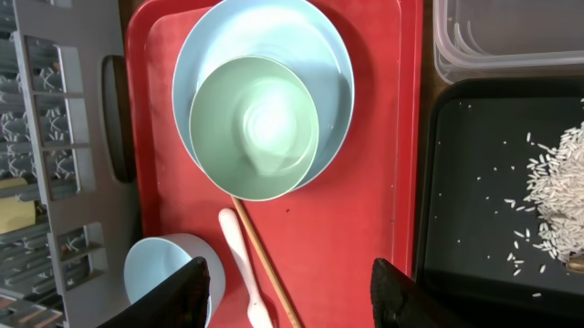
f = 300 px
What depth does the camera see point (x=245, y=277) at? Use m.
0.319 metres
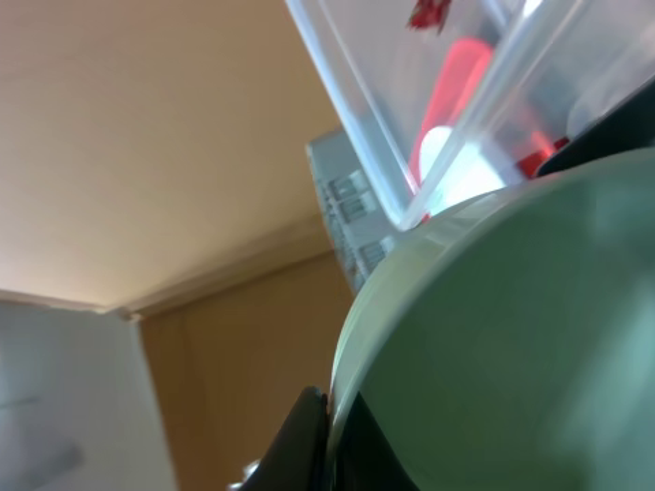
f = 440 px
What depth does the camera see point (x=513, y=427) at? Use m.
0.145 metres
